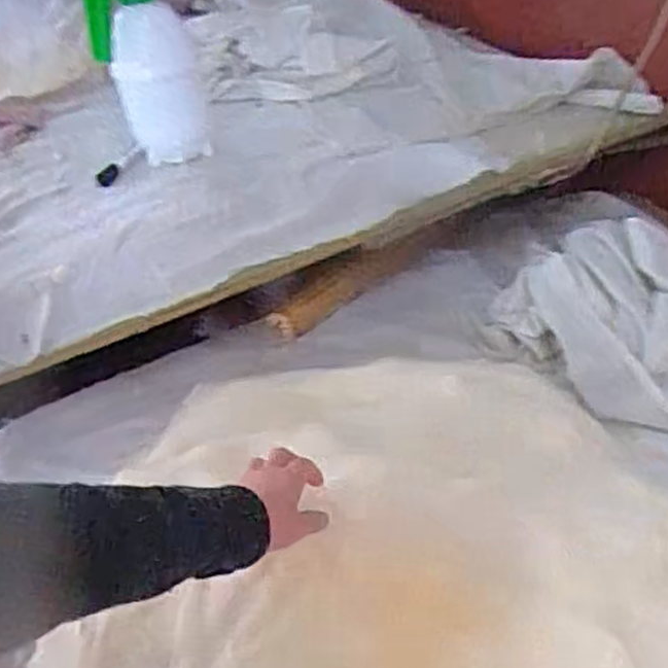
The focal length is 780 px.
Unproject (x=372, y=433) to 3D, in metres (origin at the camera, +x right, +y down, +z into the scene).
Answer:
(0.039, 0.103, 0.780)

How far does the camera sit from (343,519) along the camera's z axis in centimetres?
68.8

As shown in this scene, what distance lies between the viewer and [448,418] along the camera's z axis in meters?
0.79

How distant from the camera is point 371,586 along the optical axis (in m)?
0.65

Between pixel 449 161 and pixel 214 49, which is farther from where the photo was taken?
pixel 214 49

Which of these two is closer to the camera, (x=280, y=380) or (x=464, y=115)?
(x=280, y=380)

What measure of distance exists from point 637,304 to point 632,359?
0.267ft

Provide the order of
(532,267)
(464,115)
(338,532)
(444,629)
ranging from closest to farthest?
1. (444,629)
2. (338,532)
3. (532,267)
4. (464,115)

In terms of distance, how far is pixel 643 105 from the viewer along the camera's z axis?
3.604 ft

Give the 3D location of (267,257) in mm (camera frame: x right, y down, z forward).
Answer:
(-72, -80, 876)

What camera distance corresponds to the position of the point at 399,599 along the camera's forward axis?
0.63 metres

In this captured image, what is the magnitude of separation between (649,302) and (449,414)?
11.62 inches

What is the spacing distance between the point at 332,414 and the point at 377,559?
0.615 ft

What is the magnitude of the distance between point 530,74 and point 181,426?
2.480 ft

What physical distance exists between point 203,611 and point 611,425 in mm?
481

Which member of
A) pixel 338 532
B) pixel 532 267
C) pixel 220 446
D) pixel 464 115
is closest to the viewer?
pixel 338 532

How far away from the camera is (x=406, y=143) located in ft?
3.39

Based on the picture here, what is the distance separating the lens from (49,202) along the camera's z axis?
102.1cm

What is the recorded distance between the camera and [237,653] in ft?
2.03

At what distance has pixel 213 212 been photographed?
95.2 cm

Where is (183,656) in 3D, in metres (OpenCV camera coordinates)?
(-0.124, 0.268, 0.625)

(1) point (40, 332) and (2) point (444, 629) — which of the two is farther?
(1) point (40, 332)

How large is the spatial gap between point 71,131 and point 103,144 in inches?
3.03
